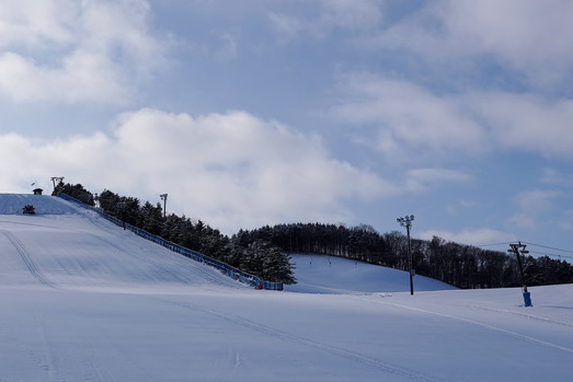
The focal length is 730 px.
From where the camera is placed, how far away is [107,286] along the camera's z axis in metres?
46.8

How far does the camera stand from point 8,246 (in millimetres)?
59715

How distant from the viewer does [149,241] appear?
71.2 metres

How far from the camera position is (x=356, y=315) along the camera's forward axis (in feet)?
109
